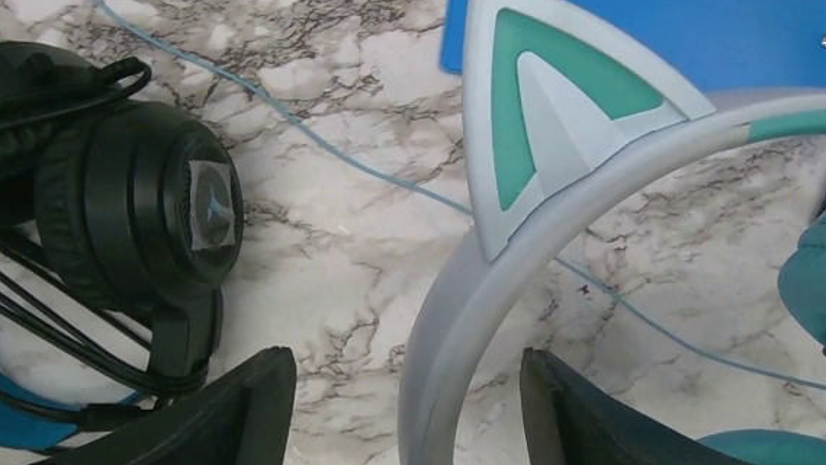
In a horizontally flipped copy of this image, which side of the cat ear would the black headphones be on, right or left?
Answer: right
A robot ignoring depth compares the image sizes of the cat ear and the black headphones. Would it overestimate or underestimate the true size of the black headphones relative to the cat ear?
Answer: underestimate
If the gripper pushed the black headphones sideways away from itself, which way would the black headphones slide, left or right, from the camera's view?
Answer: left
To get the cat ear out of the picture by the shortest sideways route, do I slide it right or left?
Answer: right
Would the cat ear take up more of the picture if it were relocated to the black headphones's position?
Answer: no
